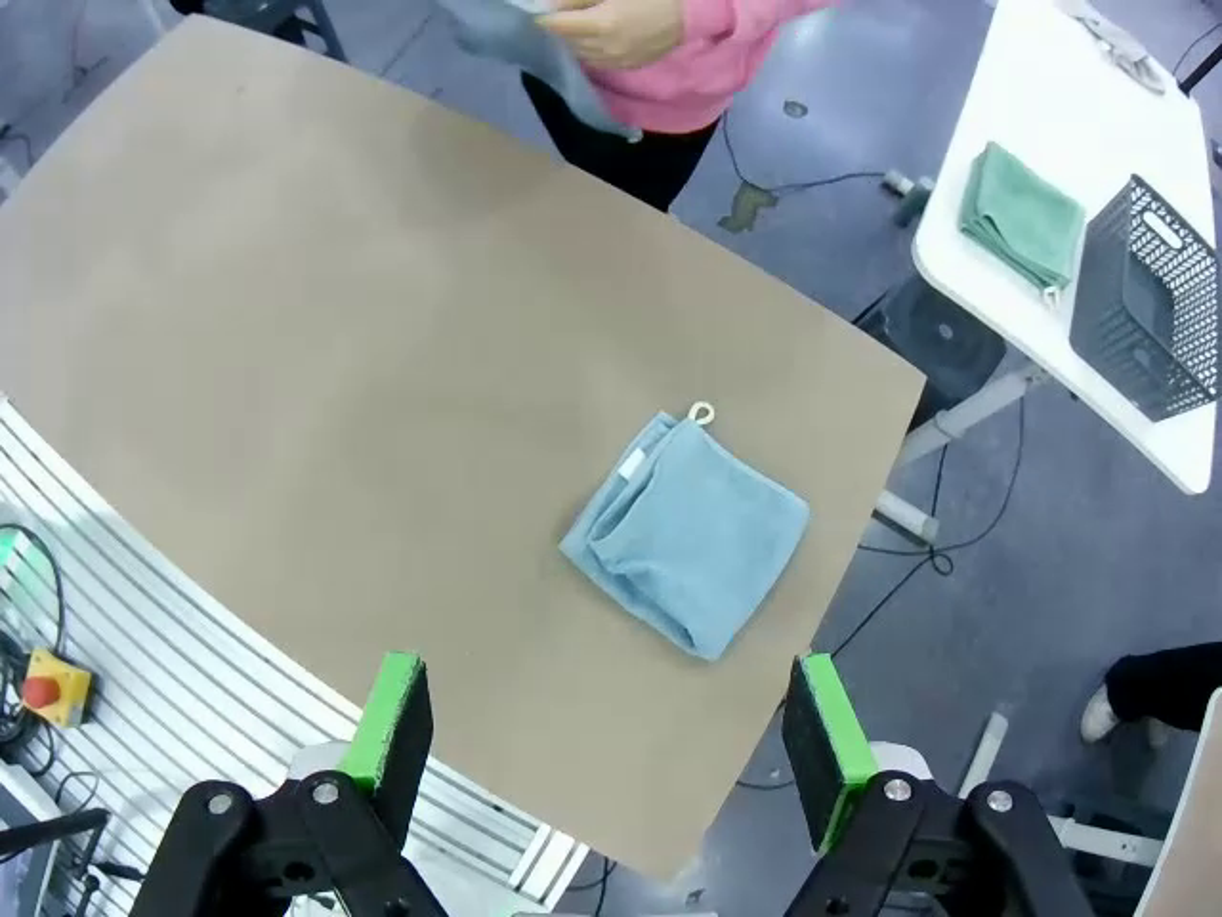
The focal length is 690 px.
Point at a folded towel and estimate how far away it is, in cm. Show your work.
Position in the image: (688, 554)
Edges: (609, 475), (766, 593)
Size in pixels = √((766 − 609)² + (593 − 475)²) = 196 px
Real size ≈ 18.1 cm
Distance = focal length × real size / size in pixels = 690 × 18.1 / 196 = 63.7 cm
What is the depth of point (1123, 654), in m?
1.604
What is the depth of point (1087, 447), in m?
1.756
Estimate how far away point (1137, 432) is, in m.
0.757
